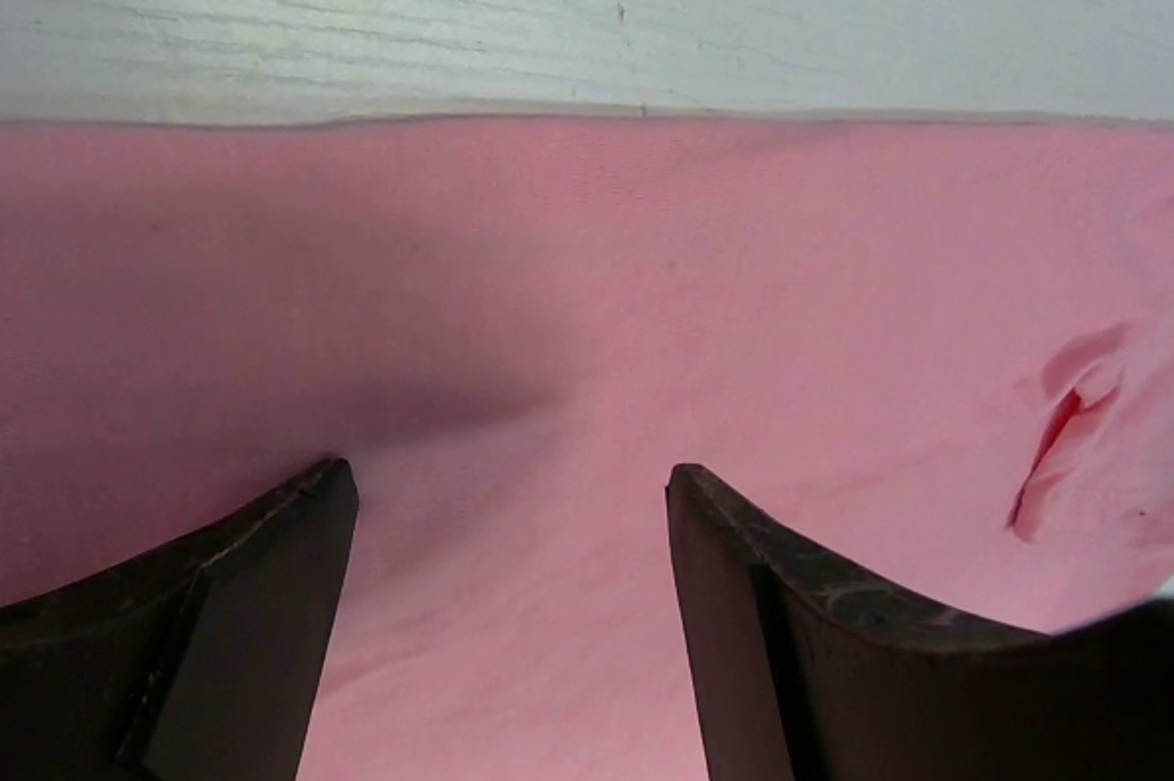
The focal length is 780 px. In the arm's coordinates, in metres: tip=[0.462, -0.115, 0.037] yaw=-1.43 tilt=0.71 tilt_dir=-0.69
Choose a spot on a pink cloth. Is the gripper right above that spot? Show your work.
Pink cloth: at (906, 330)
Where the gripper would land: (465, 443)
Error right in the image ≈ 0.145 m
Error up in the image ≈ -0.002 m
Image right, in the arm's axes = (cos(yaw), sin(yaw)) = (cos(-1.43), sin(-1.43)) = (0.140, -0.990)
Image up, in the arm's axes = (-sin(yaw), cos(yaw)) = (0.990, 0.140)
Move = error right · image right + error up · image up = 0.145 · (0.140, -0.990) + (-0.002) · (0.990, 0.140) = (0.018, -0.144) m
New position = tip + move = (0.462, -0.115) + (0.018, -0.144) = (0.480, -0.259) m
Length of the move = √(0.018² + (-0.144)²) = 0.145 m
Lined up (within 0.02 m)? 0.145 ≥ 0.02, so no
